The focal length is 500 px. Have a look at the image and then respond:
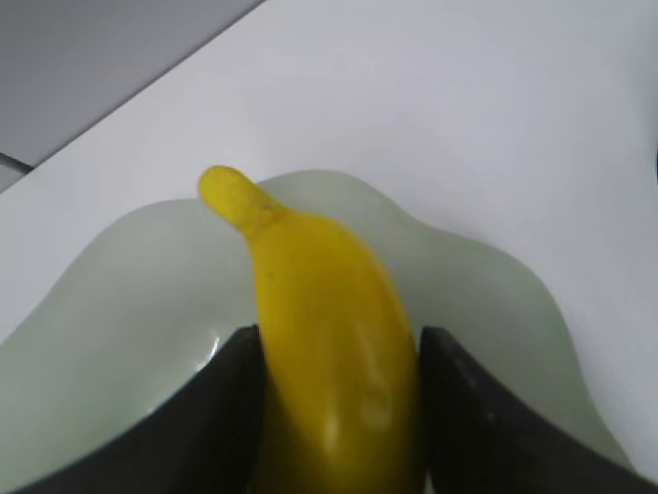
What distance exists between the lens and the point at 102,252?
17.7cm

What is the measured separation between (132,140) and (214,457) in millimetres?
199

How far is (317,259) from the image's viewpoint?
11.5 centimetres

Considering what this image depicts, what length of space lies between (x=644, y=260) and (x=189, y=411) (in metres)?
0.19

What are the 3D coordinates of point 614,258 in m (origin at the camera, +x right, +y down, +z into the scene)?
(0.114, 0.012, 0.204)

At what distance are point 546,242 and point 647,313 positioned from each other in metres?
0.04

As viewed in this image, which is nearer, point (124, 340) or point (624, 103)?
point (124, 340)

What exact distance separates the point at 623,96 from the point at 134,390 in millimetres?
235

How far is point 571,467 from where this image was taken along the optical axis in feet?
0.22

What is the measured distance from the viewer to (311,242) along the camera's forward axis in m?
0.12

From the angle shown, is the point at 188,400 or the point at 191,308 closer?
the point at 188,400

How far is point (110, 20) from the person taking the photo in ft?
0.69

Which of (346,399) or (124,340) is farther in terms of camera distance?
(124,340)

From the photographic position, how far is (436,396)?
0.10 metres

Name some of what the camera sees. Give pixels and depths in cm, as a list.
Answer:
- banana (329,340): 10.3 cm
- plate (93,340): 18.4 cm

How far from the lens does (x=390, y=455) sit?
0.10 meters

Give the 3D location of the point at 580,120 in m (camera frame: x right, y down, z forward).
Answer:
(0.106, -0.045, 0.216)

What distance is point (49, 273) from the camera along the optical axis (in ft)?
0.77
